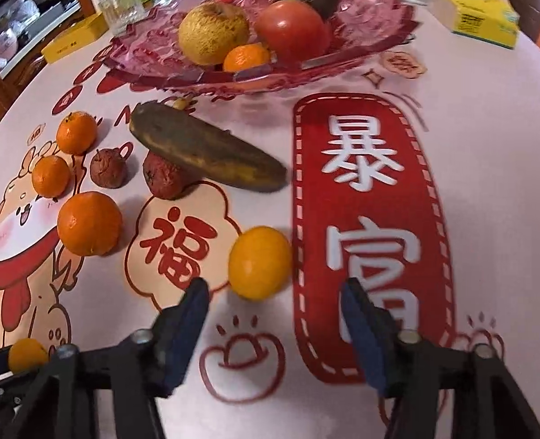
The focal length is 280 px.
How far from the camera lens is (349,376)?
0.116 meters

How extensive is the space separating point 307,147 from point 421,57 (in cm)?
19.7

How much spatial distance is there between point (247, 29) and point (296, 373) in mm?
273

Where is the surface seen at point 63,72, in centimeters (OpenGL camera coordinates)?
(-39.9, 27.8, -35.8)

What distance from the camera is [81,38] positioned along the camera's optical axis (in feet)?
1.287

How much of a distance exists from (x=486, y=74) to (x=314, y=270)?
1.019 feet

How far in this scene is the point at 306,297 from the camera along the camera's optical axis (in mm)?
137

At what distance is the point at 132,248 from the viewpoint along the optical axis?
6.40 inches

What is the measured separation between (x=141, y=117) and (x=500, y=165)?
0.263 metres

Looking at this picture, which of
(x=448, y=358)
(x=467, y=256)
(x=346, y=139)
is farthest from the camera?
(x=346, y=139)

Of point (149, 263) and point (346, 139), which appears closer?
point (149, 263)

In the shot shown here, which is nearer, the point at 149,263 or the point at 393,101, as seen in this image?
the point at 149,263

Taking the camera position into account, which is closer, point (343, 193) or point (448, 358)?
point (448, 358)

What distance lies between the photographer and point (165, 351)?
0.234 ft

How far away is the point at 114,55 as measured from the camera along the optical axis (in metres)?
0.168

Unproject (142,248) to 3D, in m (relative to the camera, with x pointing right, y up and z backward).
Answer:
(-0.081, -0.019, -0.162)

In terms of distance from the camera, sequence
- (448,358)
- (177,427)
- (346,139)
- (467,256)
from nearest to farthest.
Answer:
(448,358)
(177,427)
(467,256)
(346,139)

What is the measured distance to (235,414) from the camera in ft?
0.369

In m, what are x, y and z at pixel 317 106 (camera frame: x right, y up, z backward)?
(0.038, 0.089, -0.201)

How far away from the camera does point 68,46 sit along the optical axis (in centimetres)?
39.8

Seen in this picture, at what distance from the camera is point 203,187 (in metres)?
0.178

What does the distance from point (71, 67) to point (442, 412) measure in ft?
2.172

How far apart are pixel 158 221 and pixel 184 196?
0.079 feet
